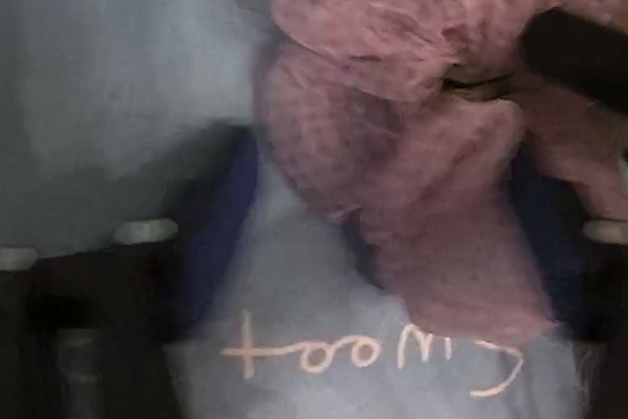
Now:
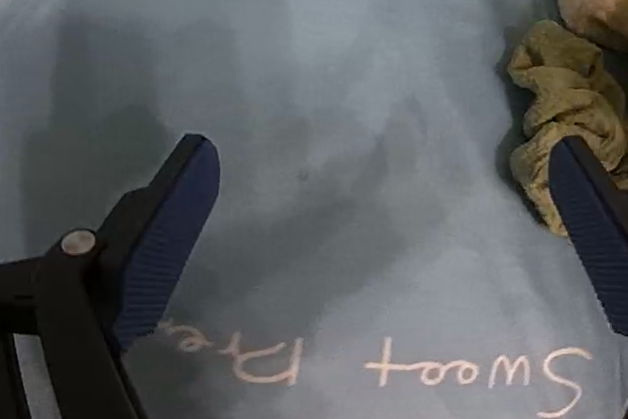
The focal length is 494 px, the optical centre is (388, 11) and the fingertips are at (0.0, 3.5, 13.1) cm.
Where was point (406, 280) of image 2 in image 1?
[268, 238]
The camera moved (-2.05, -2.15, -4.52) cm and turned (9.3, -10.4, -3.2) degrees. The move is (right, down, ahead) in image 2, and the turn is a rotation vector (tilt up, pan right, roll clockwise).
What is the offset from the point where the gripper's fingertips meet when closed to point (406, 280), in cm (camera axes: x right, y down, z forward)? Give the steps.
In image 1: (268, 238)
Lens distortion: too large to triangulate
Estimated depth ≈ 15.2 cm
Right of the camera ≈ 0.6 cm
Down from the camera ≈ 9.3 cm
From the fingertips = (right, down, depth) − fingertips = (0.6, 9.3, 15.2) − (0.0, 3.5, 13.1) = (0.6, 5.8, 2.1) cm
Would closing now pinch that exact spot? no
